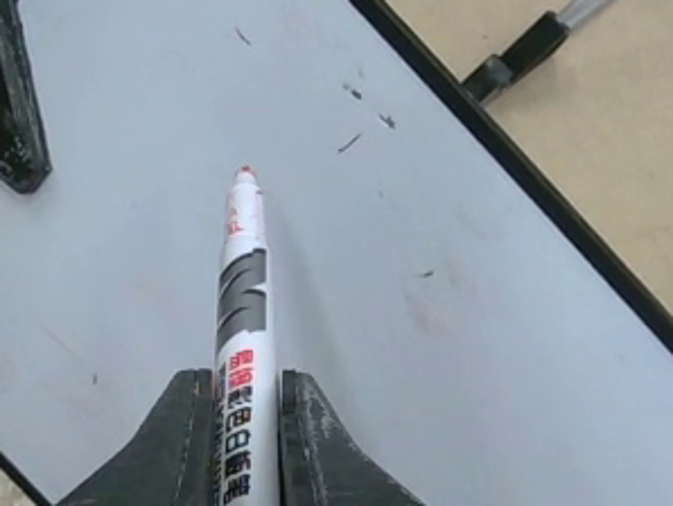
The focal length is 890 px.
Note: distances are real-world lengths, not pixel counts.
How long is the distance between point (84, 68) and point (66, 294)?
0.234 feet

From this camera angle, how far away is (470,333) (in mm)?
243

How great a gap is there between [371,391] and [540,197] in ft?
0.23

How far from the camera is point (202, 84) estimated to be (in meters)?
0.24

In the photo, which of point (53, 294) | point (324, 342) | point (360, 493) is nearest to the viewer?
point (360, 493)

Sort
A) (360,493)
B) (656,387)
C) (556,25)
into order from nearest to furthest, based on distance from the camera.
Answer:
(360,493), (656,387), (556,25)

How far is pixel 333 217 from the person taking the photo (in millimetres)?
244

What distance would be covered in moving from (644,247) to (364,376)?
8.87 inches

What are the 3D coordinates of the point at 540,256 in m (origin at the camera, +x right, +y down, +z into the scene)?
(0.052, 0.001, 0.235)

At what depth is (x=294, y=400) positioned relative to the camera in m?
0.13

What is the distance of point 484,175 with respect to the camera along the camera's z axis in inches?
9.16

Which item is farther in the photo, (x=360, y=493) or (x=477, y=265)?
(x=477, y=265)

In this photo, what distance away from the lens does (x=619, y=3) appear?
18.56 inches

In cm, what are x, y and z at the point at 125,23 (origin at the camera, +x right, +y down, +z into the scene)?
(-5.8, -6.3, 24.2)

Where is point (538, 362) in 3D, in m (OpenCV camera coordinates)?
(0.053, 0.029, 0.239)

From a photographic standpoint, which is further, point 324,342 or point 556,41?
point 556,41

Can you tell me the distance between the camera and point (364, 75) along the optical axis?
231 mm

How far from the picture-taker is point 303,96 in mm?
236

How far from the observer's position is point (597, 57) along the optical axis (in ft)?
1.50

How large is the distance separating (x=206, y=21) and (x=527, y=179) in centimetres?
9.3

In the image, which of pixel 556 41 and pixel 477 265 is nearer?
pixel 477 265

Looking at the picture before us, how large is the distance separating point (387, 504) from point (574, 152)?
0.37m

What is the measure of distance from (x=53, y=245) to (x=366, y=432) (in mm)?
112
